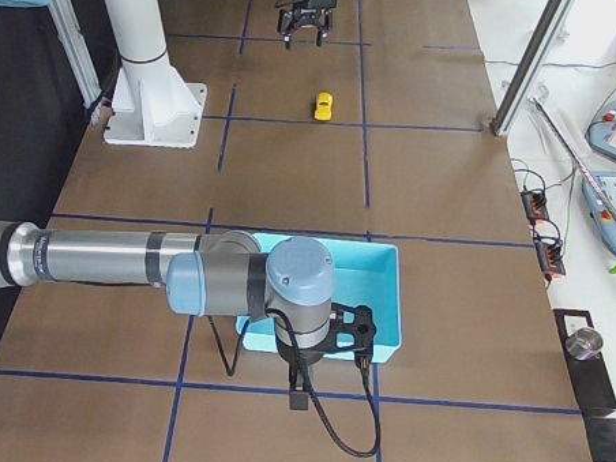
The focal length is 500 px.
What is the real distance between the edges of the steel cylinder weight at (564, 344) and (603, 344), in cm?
9.0
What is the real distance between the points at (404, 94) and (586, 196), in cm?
60.0
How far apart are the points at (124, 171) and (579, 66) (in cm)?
162.2
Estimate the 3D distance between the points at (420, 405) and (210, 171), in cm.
78.2
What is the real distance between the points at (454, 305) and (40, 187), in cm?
112.8
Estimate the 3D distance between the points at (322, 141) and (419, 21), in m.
0.716
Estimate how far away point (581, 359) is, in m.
1.084
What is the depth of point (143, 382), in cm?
102.7
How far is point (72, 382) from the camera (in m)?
1.027
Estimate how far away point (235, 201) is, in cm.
130.1
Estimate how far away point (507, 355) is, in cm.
106.0
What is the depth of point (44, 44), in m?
1.336
